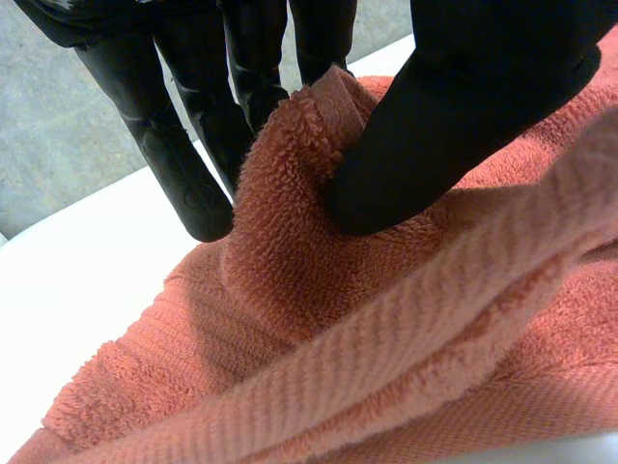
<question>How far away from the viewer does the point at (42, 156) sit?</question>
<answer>Roughly 58.2 centimetres</answer>
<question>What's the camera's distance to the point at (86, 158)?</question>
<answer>Roughly 60.1 centimetres</answer>
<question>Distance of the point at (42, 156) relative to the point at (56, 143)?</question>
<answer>Roughly 2.9 centimetres</answer>
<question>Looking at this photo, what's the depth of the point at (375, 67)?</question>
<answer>Roughly 58.7 centimetres</answer>
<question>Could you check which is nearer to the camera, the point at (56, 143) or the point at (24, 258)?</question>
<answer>The point at (24, 258)</answer>
